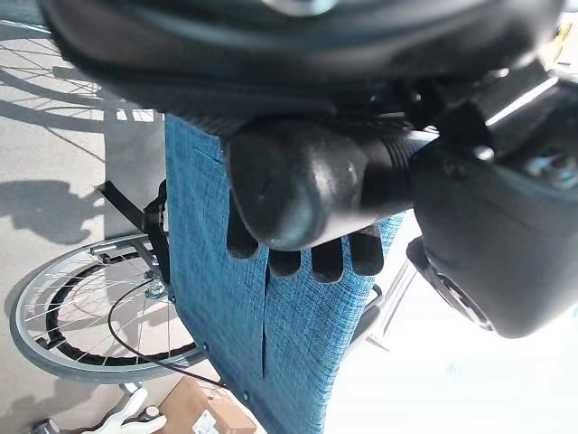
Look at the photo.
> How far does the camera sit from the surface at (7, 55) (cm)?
~52.2 centimetres
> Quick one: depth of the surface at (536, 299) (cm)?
~6.1 centimetres
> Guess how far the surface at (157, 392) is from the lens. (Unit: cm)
~121.8 centimetres
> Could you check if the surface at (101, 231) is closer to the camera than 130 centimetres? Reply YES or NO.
YES
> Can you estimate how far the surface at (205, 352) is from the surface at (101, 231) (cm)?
~55.4 centimetres
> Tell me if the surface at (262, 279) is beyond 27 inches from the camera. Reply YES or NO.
NO
